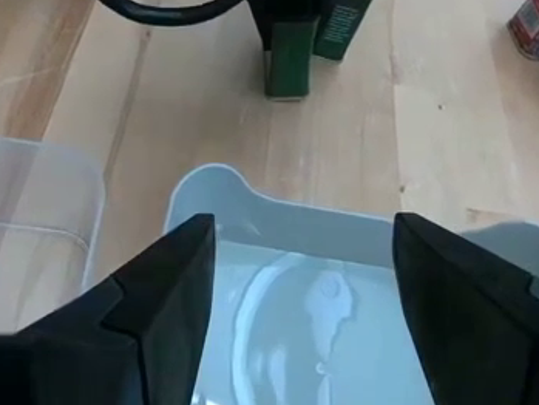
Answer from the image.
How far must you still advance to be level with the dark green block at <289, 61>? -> 227 mm.
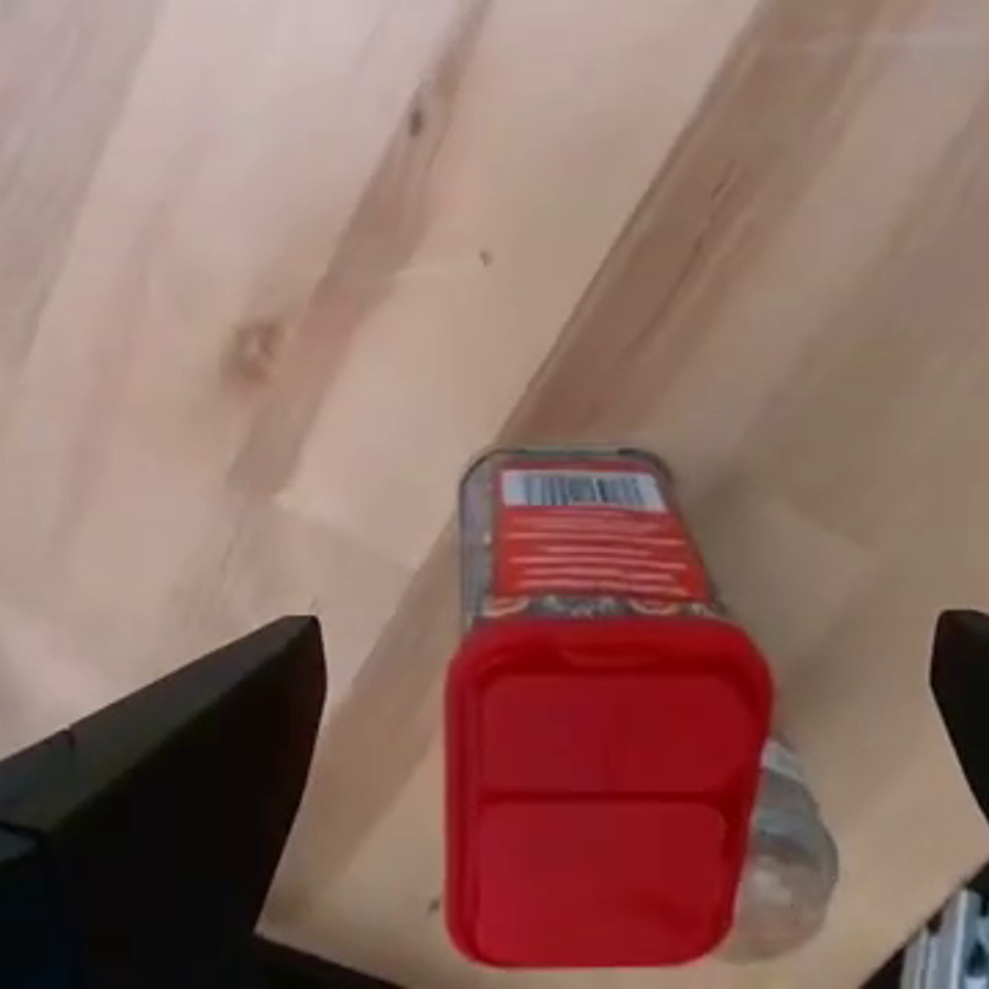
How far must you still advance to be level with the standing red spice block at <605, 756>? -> 11 mm.
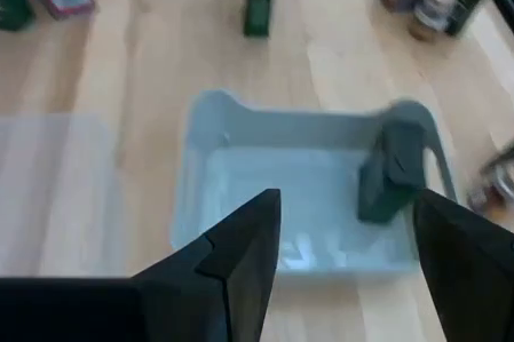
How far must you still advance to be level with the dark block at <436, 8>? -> 366 mm.
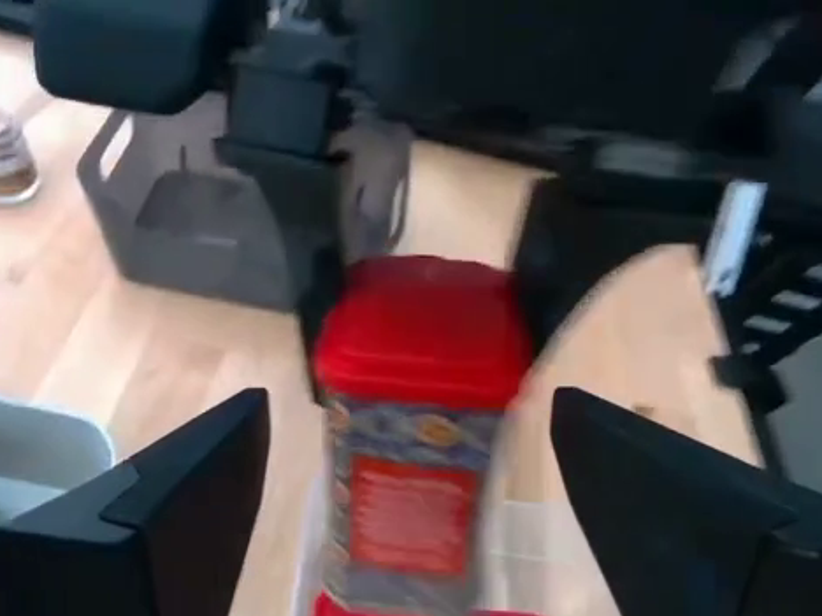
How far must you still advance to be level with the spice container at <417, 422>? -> 11 mm.
